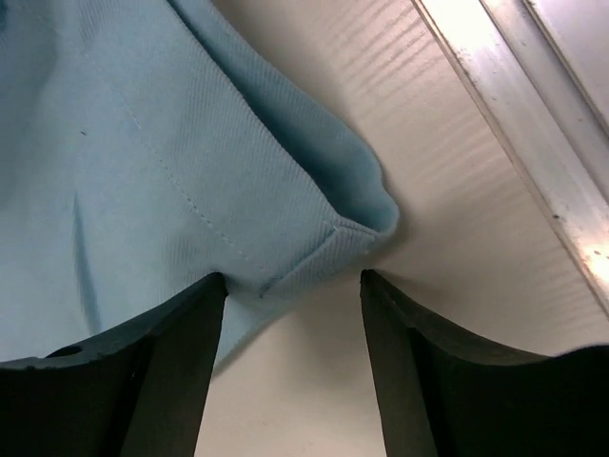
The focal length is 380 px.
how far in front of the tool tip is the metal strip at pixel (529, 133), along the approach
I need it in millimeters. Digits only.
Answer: 18
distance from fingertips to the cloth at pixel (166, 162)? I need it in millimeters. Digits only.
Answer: 67
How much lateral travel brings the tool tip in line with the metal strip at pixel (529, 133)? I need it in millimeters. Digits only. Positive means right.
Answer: 76
